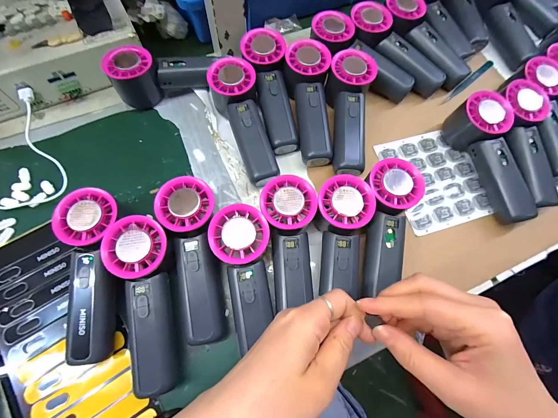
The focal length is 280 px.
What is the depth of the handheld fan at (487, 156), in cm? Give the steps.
Edges: (462, 103), (537, 214)
Actual size ≈ 16.0 cm
Size in the image = √((537 − 462)² + (214 − 103)²) = 134 px
Distance from the camera = focal length × actual size / size in the image = 280 × 16.0 / 134 = 33.4 cm
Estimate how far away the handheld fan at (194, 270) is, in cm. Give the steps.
Edges: (181, 176), (199, 345)
Actual size ≈ 16.7 cm
Size in the image = √((199 − 181)² + (345 − 176)²) = 170 px
Distance from the camera = focal length × actual size / size in the image = 280 × 16.7 / 170 = 27.5 cm
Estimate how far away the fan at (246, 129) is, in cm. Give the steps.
Edges: (224, 57), (264, 184)
Actual size ≈ 16.3 cm
Size in the image = √((264 − 224)² + (184 − 57)²) = 133 px
Distance from the camera = focal length × actual size / size in the image = 280 × 16.3 / 133 = 34.3 cm
